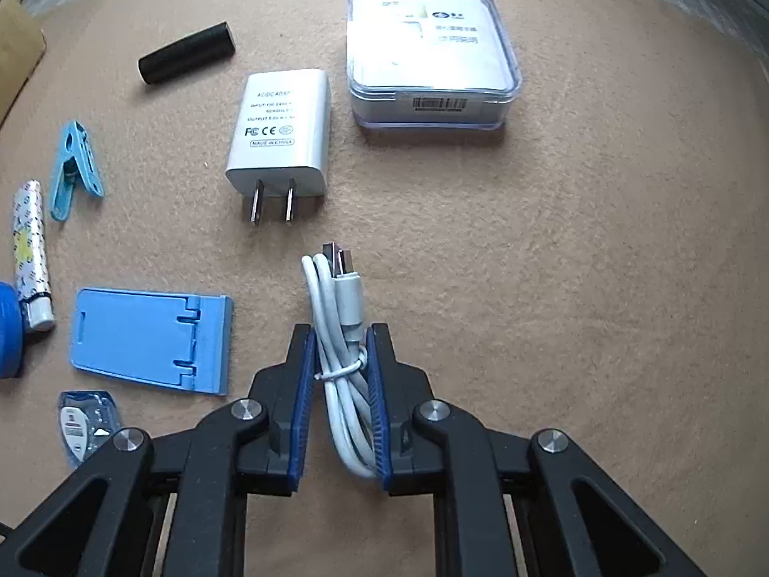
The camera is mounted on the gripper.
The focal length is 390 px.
Prompt: In the camera image, is it false that the black cylinder at [207, 45] isn't on the blue clip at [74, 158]'s right?
(A) no (B) yes
Response: (B) yes

Prompt: Which side edge of the image, right or left, would the blue clip reach if pushed sideways along the longest route out?
(A) left (B) right
Response: (B) right

Prompt: Sliding the camera sideways to get the black cylinder at [207, 45] out of the shot quickest, which way should it move, left or right?
(A) right (B) left
Response: (A) right

